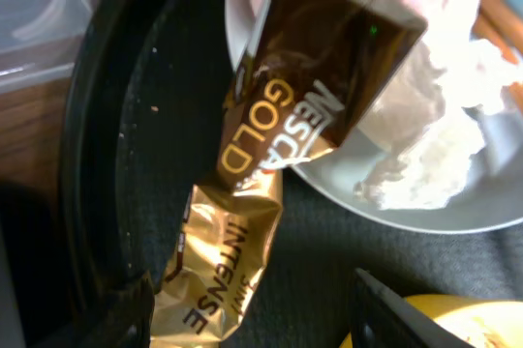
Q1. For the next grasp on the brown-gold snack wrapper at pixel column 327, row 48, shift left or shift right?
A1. Right

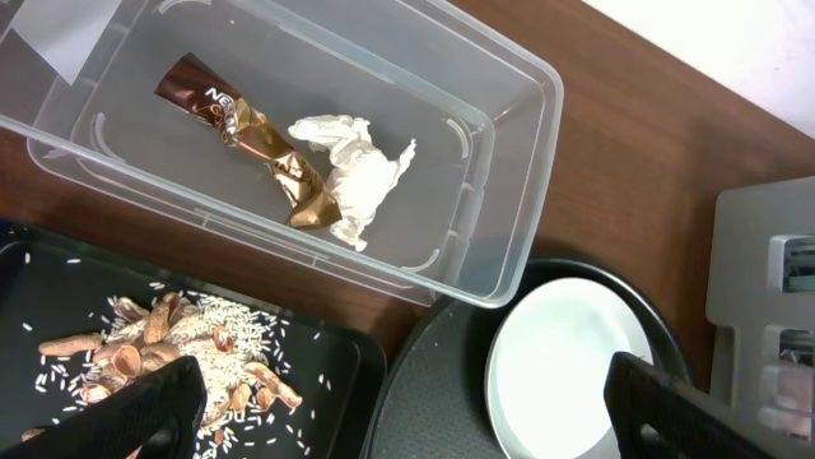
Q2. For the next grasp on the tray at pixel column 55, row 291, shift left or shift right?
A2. Left

